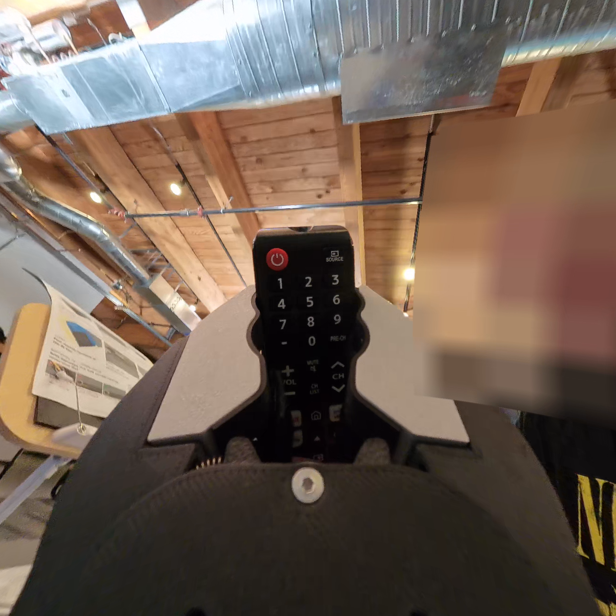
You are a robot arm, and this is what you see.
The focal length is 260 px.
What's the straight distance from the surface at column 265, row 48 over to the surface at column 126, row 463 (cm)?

Roughly 176 cm.

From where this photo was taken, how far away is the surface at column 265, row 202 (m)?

That's 2.94 m.

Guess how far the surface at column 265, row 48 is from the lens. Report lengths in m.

Maybe 1.24 m.

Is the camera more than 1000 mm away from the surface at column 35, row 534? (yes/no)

Yes.

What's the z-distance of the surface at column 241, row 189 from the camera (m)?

Roughly 2.76 m.

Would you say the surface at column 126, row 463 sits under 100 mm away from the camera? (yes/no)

Yes.

